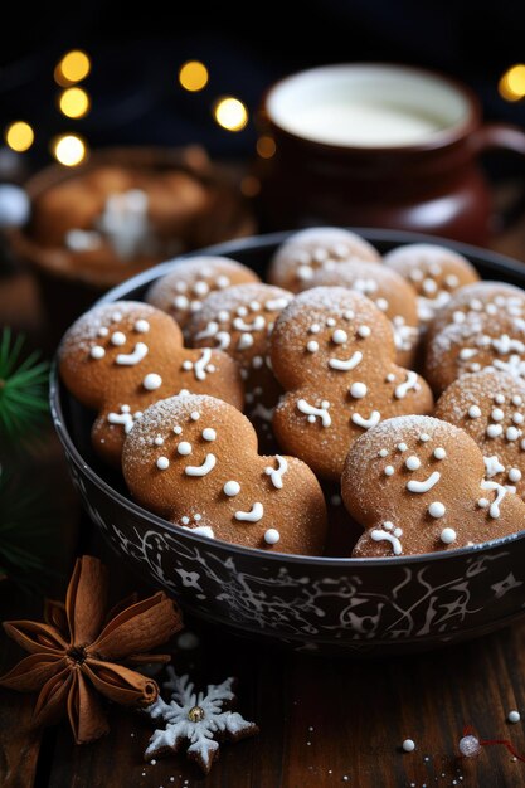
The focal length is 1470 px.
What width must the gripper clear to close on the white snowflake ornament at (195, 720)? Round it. 0.04 m
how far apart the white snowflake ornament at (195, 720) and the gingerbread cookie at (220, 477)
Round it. 0.09 m
